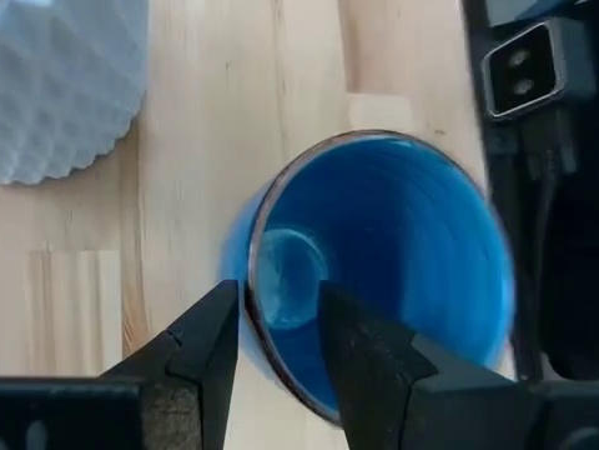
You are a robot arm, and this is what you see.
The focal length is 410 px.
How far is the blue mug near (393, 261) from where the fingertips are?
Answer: 3.0 inches
